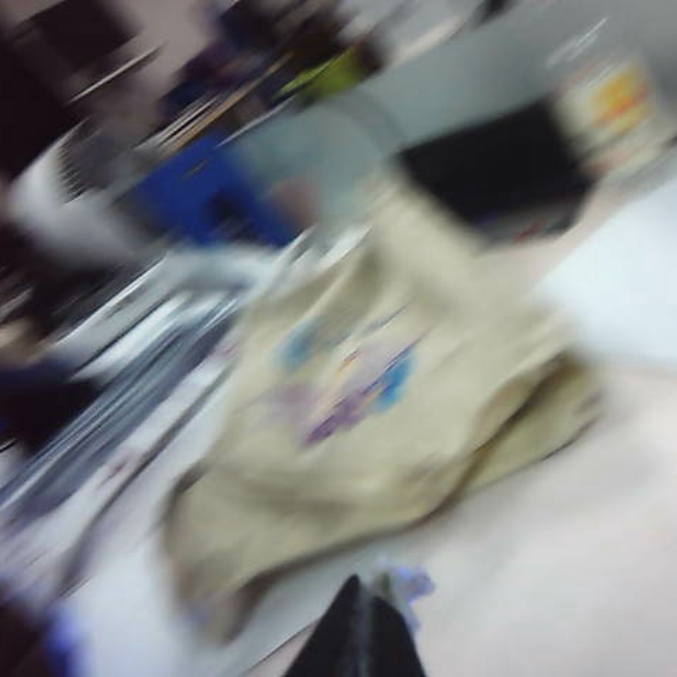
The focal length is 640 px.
Moving forward 20 cm along where it's aimed, does the hand stay short of the bag near 392,382?
(A) No
(B) Yes
-> B
